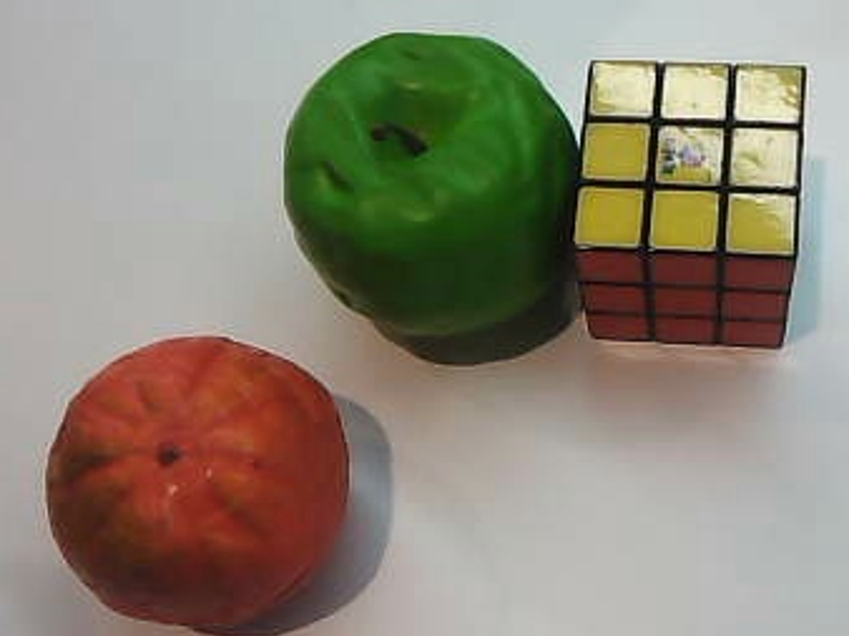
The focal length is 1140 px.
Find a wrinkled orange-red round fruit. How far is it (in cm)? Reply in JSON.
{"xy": [199, 453], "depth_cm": 26.4}
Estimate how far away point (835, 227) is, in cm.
34.5
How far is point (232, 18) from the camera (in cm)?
39.0
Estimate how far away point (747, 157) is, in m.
0.290
